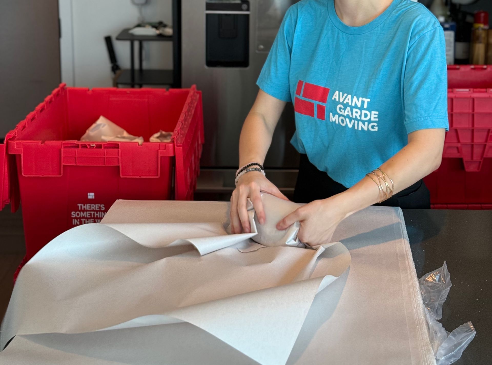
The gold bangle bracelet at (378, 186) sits 1.70 metres from the camera.
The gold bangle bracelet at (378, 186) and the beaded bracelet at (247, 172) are 0.31 metres apart.
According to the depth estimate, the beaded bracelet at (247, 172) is 1.85 metres from the camera.
